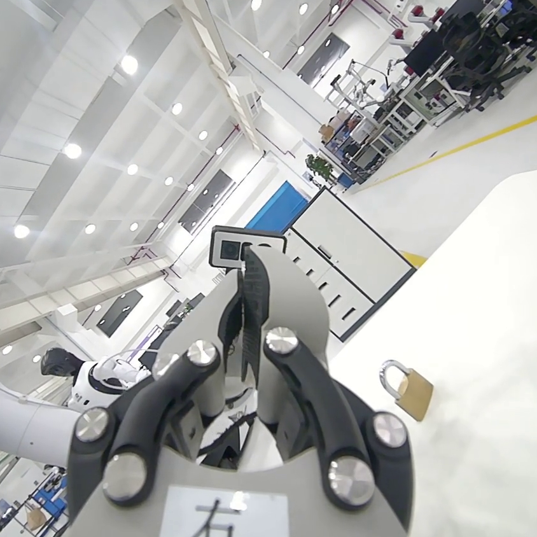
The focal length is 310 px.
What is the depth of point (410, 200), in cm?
324.9
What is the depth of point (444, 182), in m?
2.808
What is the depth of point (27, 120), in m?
3.237
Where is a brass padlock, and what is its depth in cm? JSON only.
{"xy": [408, 391], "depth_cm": 32.0}
